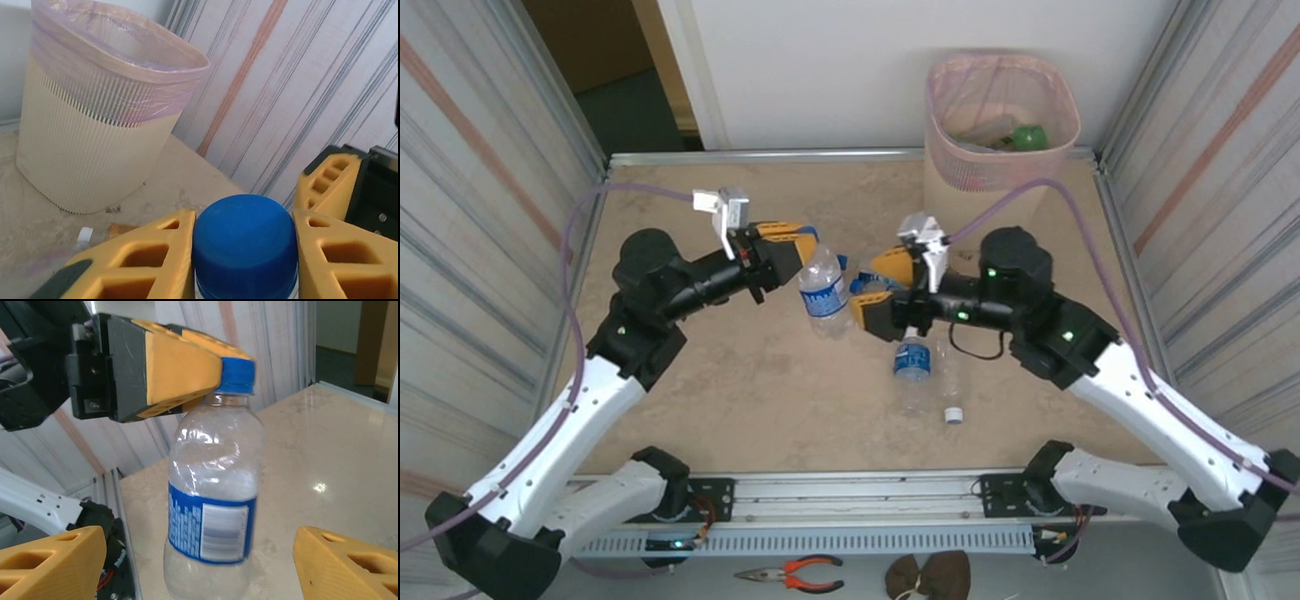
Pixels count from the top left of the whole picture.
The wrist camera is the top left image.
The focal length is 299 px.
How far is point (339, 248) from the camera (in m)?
0.07
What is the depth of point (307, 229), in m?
0.08
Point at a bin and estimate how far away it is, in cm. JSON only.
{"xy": [91, 138], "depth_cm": 42.5}
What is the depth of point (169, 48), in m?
0.60
